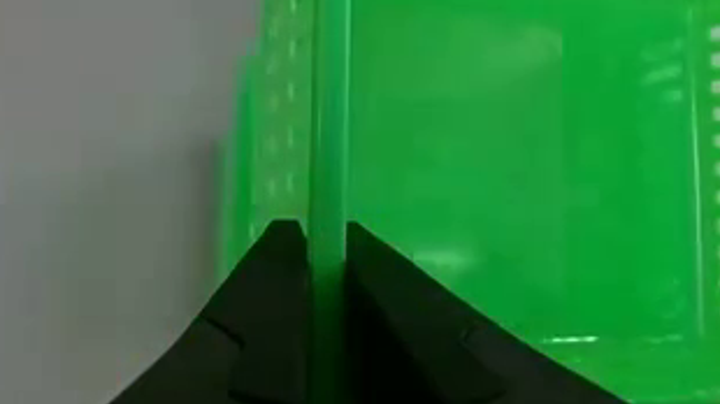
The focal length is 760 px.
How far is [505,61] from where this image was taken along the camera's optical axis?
7.58 inches

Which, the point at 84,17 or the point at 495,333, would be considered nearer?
the point at 495,333

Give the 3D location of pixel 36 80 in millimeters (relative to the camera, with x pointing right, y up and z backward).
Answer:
(-103, 38, -227)

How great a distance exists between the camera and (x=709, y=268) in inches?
8.51

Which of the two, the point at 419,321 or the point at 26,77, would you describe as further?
the point at 26,77

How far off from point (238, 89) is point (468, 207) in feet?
0.35

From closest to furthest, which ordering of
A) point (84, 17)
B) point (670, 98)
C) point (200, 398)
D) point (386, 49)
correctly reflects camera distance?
point (200, 398), point (386, 49), point (670, 98), point (84, 17)

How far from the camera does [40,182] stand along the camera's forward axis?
0.735 ft

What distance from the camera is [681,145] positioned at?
217 mm

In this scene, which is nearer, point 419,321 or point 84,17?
point 419,321

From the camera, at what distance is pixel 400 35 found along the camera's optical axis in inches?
7.07

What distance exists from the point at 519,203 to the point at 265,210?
0.08m

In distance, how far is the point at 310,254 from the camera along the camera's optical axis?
3.76 inches

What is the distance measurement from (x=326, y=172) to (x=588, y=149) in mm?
123

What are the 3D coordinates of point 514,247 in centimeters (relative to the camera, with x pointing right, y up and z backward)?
(3.6, -1.0, -19.1)

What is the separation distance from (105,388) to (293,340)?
0.574 ft

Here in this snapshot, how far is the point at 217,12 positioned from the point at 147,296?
0.332ft

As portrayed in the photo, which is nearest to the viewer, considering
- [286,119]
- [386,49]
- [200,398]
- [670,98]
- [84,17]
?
[200,398]

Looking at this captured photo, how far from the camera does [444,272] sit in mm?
181

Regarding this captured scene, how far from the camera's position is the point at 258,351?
69mm

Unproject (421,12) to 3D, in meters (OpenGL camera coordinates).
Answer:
(0.014, 0.046, -0.183)

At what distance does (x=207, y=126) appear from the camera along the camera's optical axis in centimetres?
25.3

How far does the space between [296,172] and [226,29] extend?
16.8 centimetres
